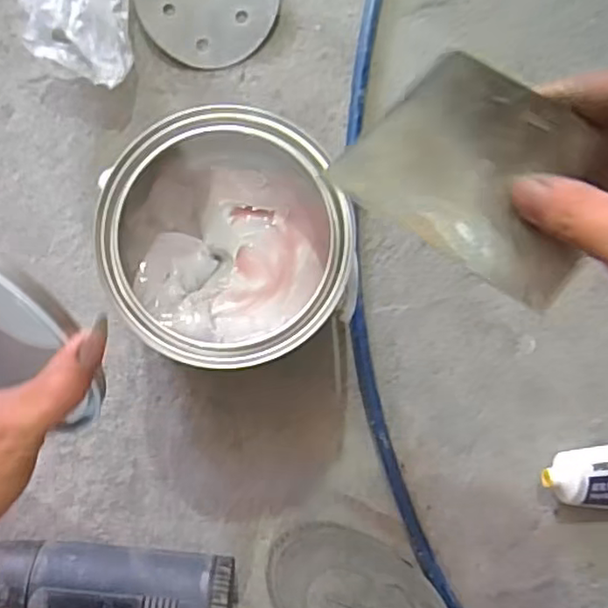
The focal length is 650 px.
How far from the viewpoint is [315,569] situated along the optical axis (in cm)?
46.6

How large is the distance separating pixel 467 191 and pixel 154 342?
0.193 m

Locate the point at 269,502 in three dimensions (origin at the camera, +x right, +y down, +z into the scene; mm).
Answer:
(-29, 163, 510)

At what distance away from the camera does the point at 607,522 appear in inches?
20.32

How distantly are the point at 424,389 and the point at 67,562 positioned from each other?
306mm

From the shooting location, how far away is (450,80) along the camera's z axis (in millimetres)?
285

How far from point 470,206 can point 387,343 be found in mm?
247

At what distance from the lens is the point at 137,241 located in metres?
0.420

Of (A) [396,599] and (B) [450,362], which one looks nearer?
(A) [396,599]

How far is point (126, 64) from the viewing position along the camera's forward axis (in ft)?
1.710

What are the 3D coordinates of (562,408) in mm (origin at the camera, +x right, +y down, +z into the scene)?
(203, 87, 538)

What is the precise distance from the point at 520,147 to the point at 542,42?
32.1 cm

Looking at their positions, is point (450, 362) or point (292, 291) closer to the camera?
point (292, 291)

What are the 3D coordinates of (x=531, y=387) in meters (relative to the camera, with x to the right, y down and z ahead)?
(0.179, 0.071, 0.536)

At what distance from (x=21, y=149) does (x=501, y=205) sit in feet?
1.324

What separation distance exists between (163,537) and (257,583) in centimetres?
8.5

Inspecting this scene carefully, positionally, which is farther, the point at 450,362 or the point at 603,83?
the point at 450,362

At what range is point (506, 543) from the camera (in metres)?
0.518

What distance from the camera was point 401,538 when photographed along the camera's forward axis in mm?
511

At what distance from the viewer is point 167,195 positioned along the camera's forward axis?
0.426m

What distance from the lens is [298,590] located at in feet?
1.510

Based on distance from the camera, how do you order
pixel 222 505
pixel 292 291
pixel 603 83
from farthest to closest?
pixel 222 505 → pixel 292 291 → pixel 603 83

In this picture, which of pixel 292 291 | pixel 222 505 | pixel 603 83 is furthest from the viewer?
pixel 222 505
